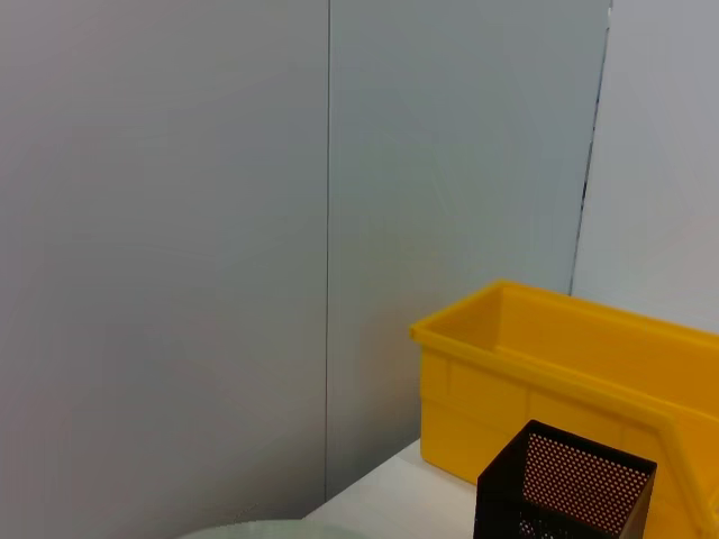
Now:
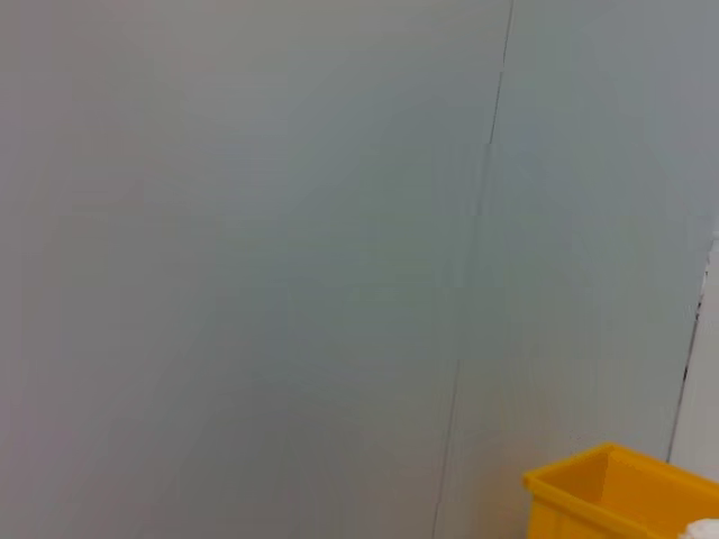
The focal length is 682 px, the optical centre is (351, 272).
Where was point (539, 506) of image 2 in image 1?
[428, 356]
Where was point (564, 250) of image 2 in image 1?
[441, 77]
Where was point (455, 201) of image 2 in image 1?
[298, 24]
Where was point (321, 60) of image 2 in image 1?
out of view
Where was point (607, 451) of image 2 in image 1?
[499, 289]
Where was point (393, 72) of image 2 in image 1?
out of view
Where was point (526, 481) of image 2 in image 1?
[412, 332]
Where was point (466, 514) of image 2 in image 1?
[360, 373]
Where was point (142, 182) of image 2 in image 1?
out of view
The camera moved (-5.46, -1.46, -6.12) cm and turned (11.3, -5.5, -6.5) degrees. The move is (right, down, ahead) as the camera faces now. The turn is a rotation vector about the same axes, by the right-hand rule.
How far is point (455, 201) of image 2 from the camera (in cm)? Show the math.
In image 1: (298, 24)
Lens distortion: small
Without the rotation = (298, 24) rotated by (-11.3, 5.5, 6.5) degrees = (384, 167)
Parallax in x = 384 - 455 = -71 px
Pixels from centre = 384 - 351 = 33 px
Depth = (focal length * move right - pixels from centre * move ahead) / parallax = (682 * (-5.46) - 33 * (-6.12)) / (-71) = (-3723.72 - (-201.96)) / (-71) = -3521.76 / (-71) = 49.6 cm
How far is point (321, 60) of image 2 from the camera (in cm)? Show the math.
In image 1: out of view, so can't triangulate
Estimated depth: about 40.8 cm
